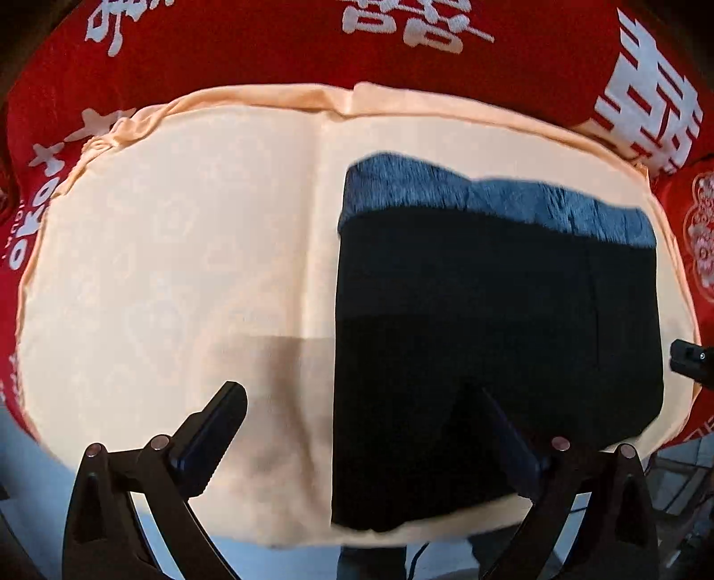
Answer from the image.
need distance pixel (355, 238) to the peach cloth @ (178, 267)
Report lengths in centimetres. 15.7 centimeters
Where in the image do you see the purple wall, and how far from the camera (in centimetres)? I don't see the purple wall anywhere in the frame.
